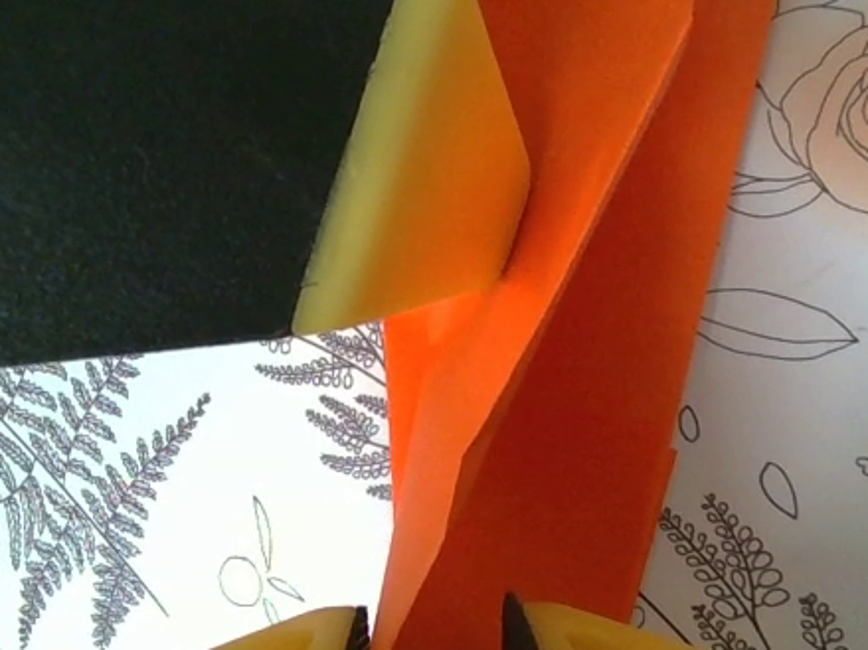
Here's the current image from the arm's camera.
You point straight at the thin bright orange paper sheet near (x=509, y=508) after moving 9 mm right and 10 mm up.
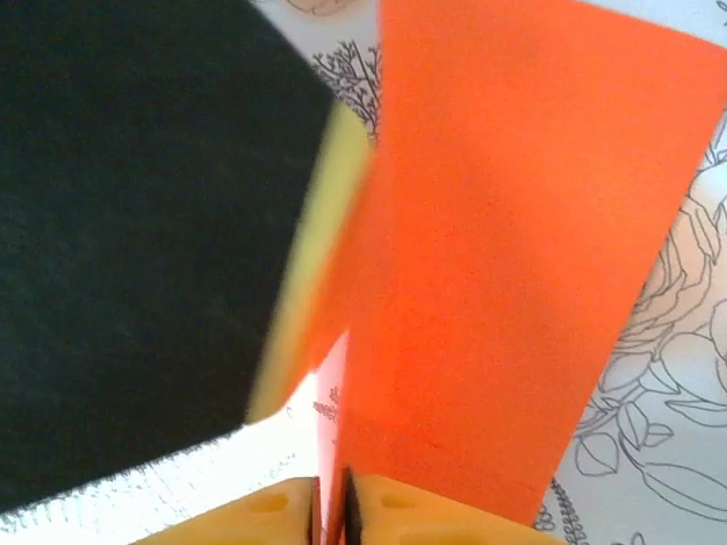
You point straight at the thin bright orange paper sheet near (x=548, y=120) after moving 49 mm right and 57 mm up.
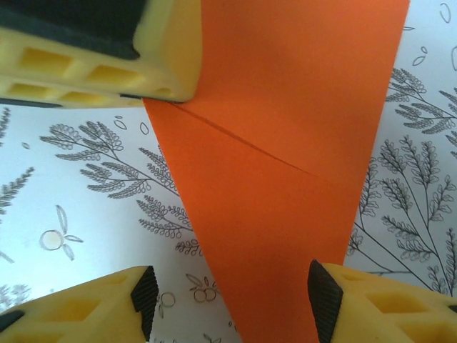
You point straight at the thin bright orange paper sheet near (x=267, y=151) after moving 15 mm right and 28 mm up.
